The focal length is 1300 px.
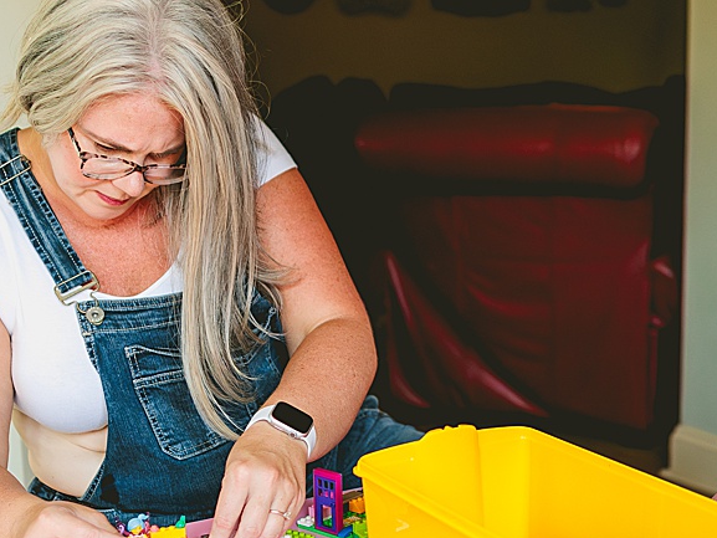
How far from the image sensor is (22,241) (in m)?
1.58

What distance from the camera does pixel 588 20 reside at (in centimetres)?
802

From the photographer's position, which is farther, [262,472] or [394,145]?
[394,145]

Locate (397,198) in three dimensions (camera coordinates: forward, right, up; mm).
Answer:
(3664, 110, 199)

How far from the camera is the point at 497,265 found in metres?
3.60

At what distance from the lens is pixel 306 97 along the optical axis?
5.77 metres

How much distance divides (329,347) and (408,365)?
7.06ft

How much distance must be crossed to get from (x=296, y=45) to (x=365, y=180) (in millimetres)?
3754

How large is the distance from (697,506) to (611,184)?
92.6 inches

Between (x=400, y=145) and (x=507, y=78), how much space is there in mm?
4427

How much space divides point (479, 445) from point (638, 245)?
2.32m

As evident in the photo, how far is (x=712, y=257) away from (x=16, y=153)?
7.16 feet

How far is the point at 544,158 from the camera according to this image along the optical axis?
11.0 ft

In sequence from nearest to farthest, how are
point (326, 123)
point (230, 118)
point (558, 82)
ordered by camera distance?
1. point (230, 118)
2. point (326, 123)
3. point (558, 82)

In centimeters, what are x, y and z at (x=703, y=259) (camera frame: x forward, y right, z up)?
(339, 91, 3)

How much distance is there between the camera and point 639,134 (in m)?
3.22

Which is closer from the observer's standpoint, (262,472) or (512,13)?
(262,472)

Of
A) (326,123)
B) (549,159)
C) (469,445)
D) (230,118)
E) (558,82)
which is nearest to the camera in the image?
(469,445)

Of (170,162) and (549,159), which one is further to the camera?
(549,159)

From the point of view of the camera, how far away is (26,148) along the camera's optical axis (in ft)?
5.48

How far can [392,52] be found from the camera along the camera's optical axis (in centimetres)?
749

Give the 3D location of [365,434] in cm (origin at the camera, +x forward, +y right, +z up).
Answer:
(184, 1, -23)

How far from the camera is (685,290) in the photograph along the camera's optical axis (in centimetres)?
347
